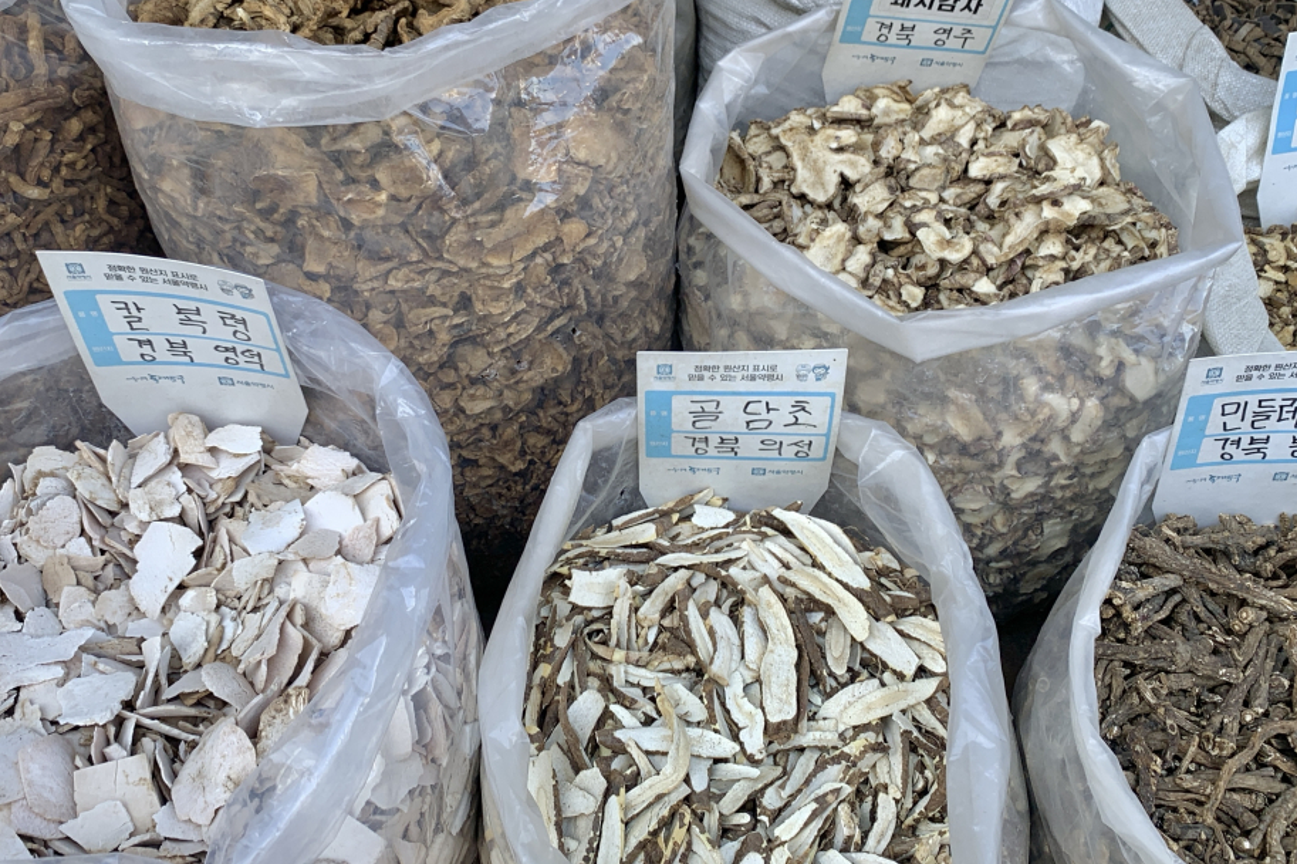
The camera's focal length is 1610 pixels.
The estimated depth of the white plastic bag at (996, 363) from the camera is 4 ft.
